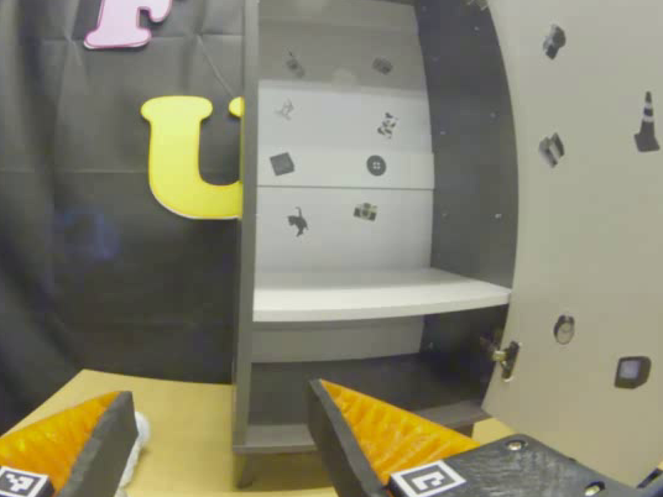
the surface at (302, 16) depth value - 28 in
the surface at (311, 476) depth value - 22 in
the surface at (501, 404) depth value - 19 in
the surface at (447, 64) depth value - 27 in
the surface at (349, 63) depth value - 30 in
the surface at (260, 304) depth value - 18 in
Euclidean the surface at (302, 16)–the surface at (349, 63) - 6 in
